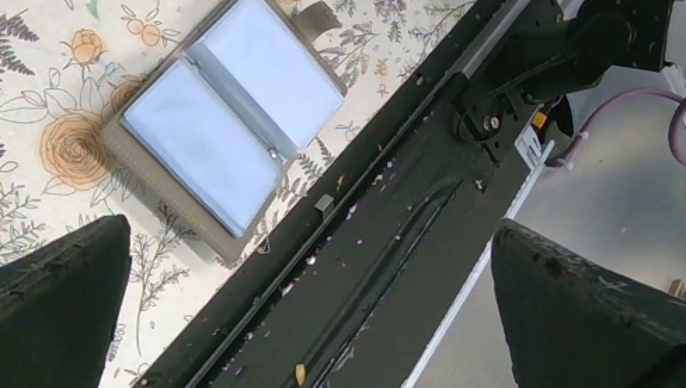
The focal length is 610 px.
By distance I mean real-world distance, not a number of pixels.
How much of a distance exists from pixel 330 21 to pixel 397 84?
0.10m

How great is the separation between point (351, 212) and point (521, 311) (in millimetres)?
298

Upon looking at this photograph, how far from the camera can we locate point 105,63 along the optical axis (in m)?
0.32

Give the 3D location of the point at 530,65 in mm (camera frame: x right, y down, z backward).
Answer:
(160, -111, -518)

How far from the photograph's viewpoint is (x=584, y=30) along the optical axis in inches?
18.45

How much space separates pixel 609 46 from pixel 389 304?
25.5cm

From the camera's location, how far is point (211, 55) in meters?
0.35

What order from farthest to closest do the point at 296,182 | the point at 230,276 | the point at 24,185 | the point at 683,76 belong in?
the point at 683,76, the point at 296,182, the point at 230,276, the point at 24,185

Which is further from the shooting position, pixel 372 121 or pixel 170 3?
pixel 372 121

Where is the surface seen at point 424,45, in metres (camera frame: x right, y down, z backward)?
(0.066, -0.122, -0.491)

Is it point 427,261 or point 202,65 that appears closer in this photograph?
point 202,65

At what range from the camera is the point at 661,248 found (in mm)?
710

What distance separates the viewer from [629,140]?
2.251 ft

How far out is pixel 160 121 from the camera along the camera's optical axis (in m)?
0.32

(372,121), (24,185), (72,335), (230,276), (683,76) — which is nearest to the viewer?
(72,335)

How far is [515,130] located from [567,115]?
9.0cm

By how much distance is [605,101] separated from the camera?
66.1cm

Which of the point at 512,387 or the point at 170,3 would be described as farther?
the point at 512,387

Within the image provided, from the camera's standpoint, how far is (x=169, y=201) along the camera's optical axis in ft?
1.05

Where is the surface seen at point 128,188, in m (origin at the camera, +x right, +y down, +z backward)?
(-0.118, -0.003, -0.326)

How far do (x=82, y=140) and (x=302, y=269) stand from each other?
0.525ft

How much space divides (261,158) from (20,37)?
0.485 ft

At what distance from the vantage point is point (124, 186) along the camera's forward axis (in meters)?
0.33
